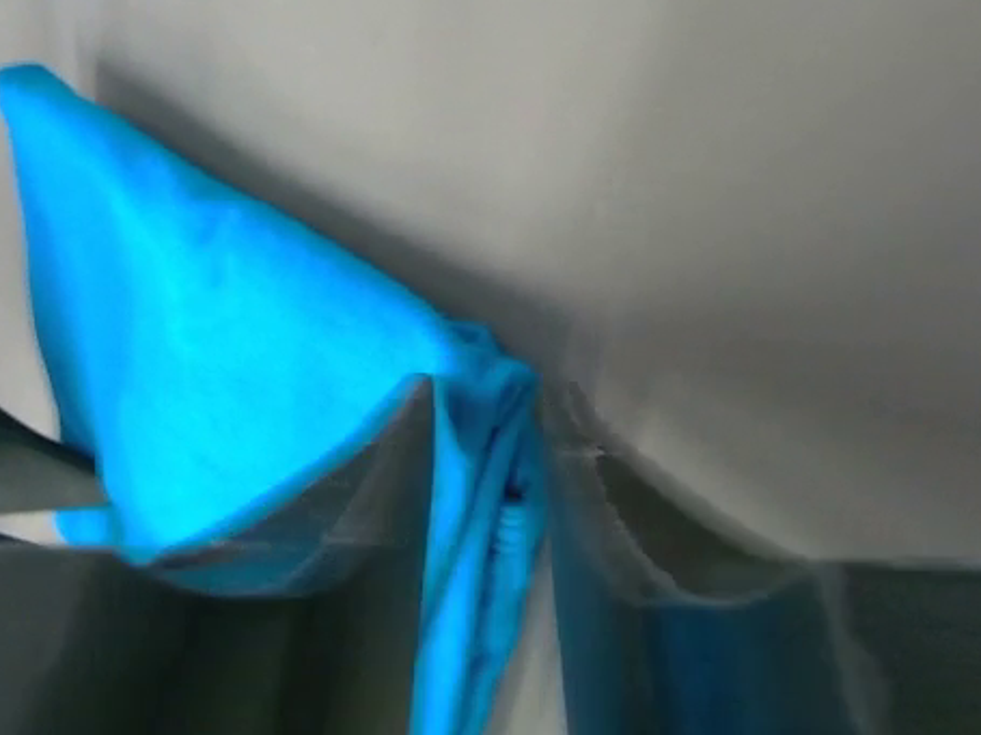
Q: Along the approach vector, what's the offset from the TCP to the blue cloth @ (208, 313)? In centimeters, please. Write "null" for anything that's not in the picture.
A: 4.3 cm
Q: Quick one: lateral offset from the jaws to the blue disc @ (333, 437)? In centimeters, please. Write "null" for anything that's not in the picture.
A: null
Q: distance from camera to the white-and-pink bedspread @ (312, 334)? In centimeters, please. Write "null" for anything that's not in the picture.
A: null
